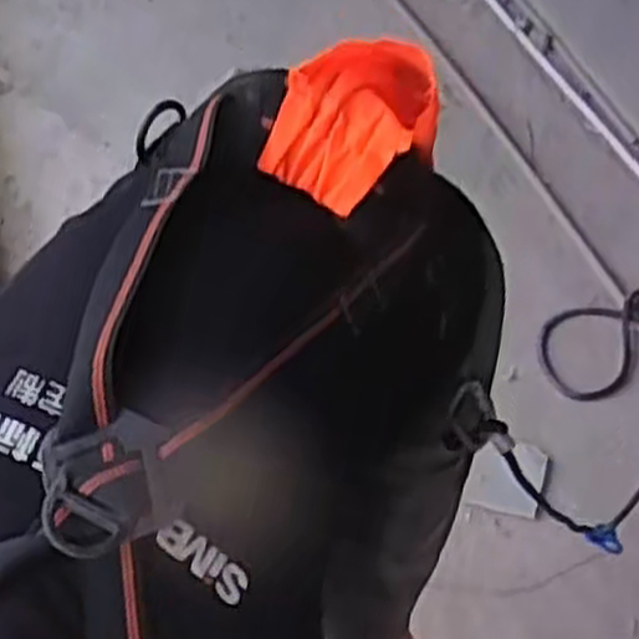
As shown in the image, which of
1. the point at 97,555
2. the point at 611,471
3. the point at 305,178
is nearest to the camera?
the point at 97,555

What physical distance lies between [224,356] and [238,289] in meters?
0.08

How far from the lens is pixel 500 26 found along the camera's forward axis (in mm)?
2117

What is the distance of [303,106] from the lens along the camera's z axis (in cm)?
77.3

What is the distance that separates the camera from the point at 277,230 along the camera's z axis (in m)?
0.81

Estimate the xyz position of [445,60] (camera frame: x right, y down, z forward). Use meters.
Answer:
(0.260, -0.531, 2.101)

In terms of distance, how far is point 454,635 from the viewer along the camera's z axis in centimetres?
153.7

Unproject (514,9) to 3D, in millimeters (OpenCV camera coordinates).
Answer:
(402, -636, 2118)

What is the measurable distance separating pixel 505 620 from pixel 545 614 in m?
0.06

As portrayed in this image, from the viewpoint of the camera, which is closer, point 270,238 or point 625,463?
point 270,238

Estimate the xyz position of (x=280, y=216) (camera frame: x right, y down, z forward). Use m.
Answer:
(-0.032, -0.081, 0.801)

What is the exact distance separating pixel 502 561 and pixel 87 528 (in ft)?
3.46

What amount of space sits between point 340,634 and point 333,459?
8.35 inches

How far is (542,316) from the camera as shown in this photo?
179.3cm

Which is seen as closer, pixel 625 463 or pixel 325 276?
pixel 325 276

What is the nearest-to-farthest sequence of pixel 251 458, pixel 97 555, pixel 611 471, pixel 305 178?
pixel 97 555, pixel 305 178, pixel 251 458, pixel 611 471

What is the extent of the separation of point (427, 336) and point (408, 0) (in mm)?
1502

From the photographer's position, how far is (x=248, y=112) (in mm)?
792

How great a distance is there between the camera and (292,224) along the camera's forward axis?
805 mm

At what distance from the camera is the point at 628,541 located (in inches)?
61.96

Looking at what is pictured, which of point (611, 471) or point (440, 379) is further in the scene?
point (611, 471)

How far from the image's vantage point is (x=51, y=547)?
0.67 metres

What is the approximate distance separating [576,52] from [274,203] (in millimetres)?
1521
